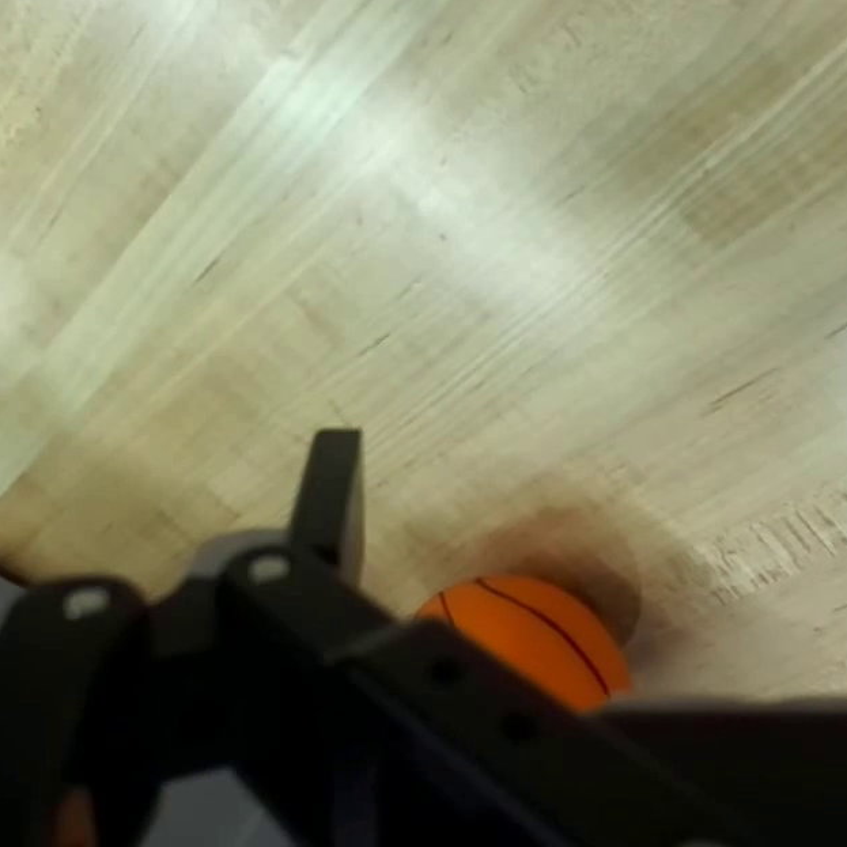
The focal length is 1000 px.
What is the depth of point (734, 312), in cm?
29.7
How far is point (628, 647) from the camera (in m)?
0.379
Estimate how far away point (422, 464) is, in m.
0.369
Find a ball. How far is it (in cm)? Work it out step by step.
Pixel: (530, 632)
Edge pixels: (459, 583), (629, 685)
Size in pixels = sqrt((629 - 459)^2 + (685 - 583)^2) = 198 px
Actual size: about 6.7 cm
Depth = focal length * actual size / size in pixels = 1000 * 6.7 / 198 = 33.8 cm
